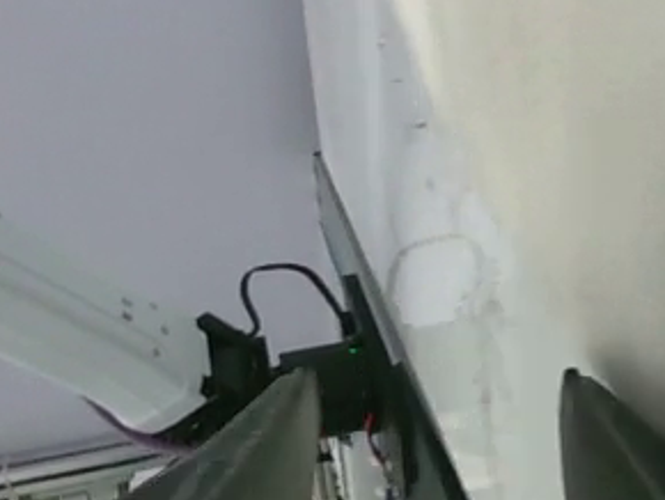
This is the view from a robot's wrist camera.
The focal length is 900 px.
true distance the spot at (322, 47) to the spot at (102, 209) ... 306 millimeters
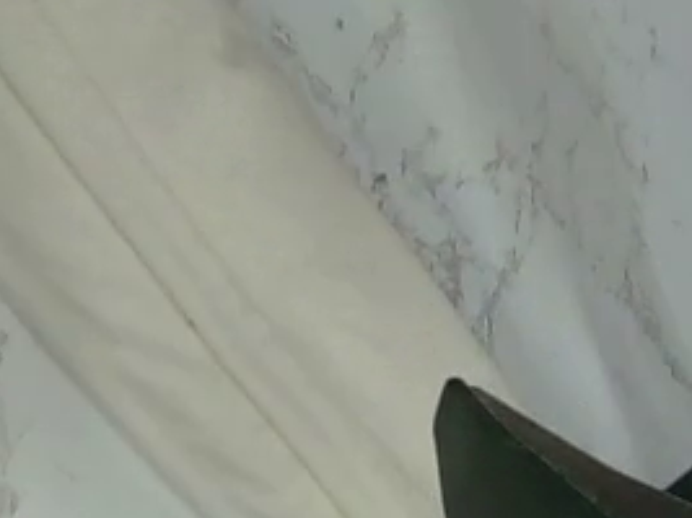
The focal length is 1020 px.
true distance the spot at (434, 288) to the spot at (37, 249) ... 214 millimeters
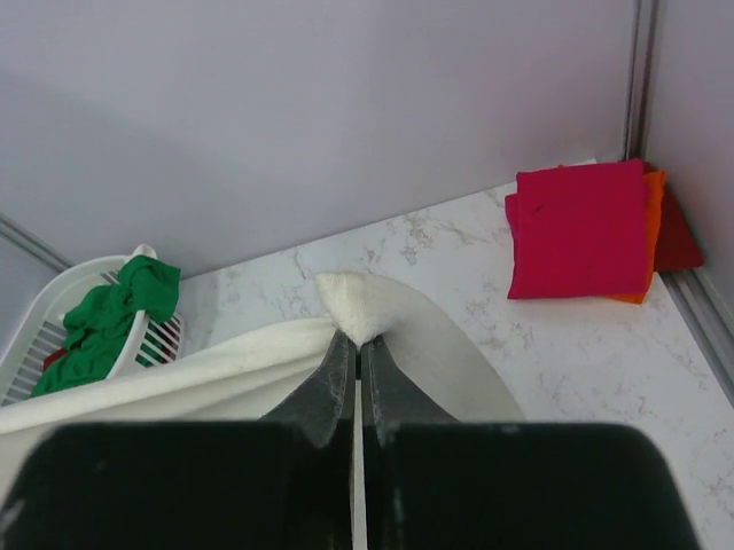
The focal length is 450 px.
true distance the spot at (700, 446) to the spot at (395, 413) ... 611 millimeters
